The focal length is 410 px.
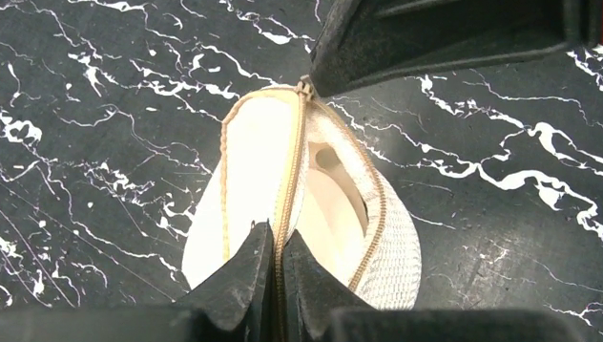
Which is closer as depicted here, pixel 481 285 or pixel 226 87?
pixel 481 285

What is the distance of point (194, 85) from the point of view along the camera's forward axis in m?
0.378

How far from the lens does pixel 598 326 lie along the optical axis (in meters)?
0.290

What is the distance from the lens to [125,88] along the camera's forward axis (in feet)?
1.266

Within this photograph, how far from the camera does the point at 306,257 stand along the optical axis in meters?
0.110

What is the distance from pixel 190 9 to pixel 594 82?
35.8 cm

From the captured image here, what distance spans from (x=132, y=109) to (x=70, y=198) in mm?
98

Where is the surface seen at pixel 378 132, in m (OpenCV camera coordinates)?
(0.063, -0.032, 0.346)

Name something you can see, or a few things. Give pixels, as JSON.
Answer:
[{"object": "bra", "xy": [335, 203]}]

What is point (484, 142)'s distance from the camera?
334 millimetres

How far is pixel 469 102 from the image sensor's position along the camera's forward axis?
0.344 metres

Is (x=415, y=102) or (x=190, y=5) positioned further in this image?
(x=190, y=5)

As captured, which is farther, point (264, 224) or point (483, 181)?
point (483, 181)

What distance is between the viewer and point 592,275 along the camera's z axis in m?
0.299

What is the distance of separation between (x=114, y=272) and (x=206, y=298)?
29.8 centimetres

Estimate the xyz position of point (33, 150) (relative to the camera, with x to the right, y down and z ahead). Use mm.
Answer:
(-255, -20, 380)

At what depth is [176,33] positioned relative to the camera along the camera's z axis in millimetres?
396

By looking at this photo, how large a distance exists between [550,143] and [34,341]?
36.7cm
